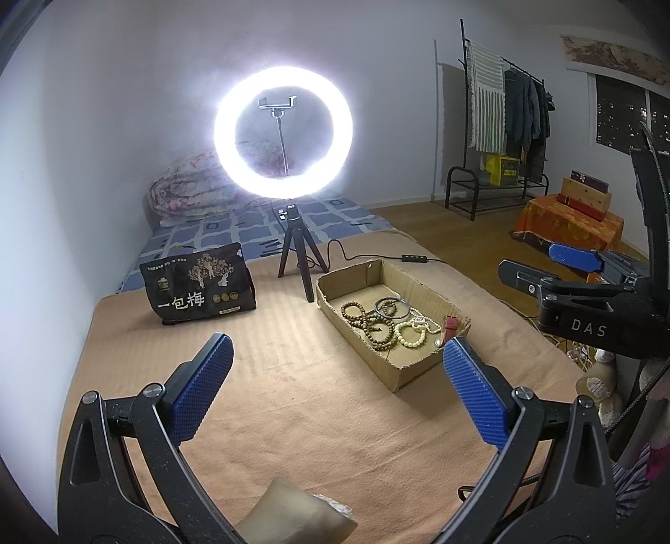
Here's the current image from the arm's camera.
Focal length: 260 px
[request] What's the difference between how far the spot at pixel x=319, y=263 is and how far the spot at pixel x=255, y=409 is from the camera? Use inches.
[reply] 12.1 inches.
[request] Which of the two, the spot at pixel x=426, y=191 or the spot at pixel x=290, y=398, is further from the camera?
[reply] The spot at pixel x=426, y=191.
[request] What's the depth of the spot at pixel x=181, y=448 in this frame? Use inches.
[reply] 9.7 inches.
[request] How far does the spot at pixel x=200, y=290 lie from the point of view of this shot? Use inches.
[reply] 18.8 inches.
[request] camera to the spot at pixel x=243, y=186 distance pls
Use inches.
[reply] 18.0 inches.
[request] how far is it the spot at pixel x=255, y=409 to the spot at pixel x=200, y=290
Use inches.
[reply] 10.8 inches.
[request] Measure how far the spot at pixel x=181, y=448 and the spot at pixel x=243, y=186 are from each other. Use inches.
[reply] 18.3 inches.
